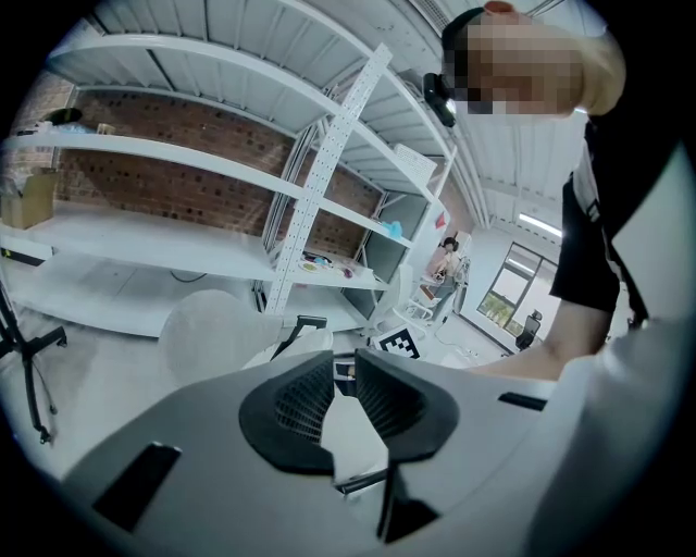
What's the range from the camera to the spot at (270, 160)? I'd say 101.3 cm.
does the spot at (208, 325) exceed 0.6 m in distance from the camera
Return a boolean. false
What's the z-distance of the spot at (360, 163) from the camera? Close to 116.2 cm.
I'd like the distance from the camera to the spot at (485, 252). The spot at (485, 252) sits about 375.9 cm away.
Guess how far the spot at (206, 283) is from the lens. 102.7 cm, roughly.
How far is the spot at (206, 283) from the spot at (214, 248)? Estimated: 52.2 cm.
